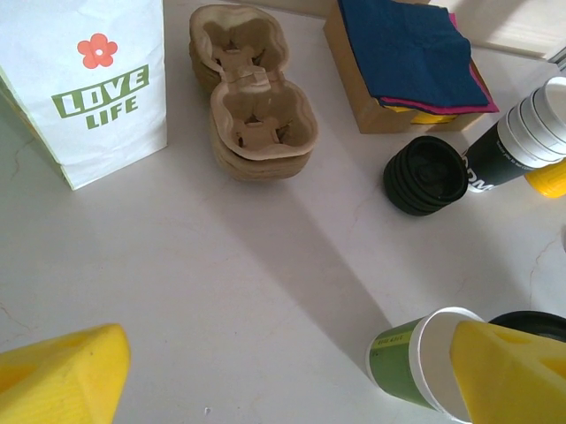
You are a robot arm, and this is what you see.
1. Ranking point <217, 246> and point <75, 130> by distance from the camera, which comes out farther?
Point <217, 246>
2. Estimate, in the real 3D scene, the distance from the cup at <416, 362> to point <68, 13>. Spell it out.
Thirty-four centimetres
3. depth from camera for the cup at <416, 362>
Spell it out.
Twenty-seven centimetres
4. Would you say point <441, 201> lies more than 20 centimetres from where the camera is? Write 1 for yes and 0 for no.
1
